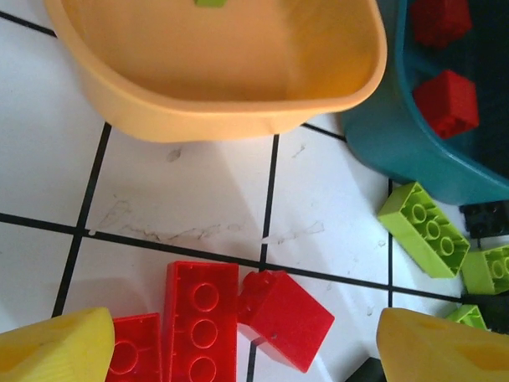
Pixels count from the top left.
If the frame stays fixed, which way must the picture move to put the dark teal plastic tray @ (463,169) in the centre, right or left? Format: JSON
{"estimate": "left"}
To separate the green brick @ (409,215) from the gripper, is it good advice to move the green brick @ (409,215) toward the camera image's left? Format: JSON
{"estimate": "no"}
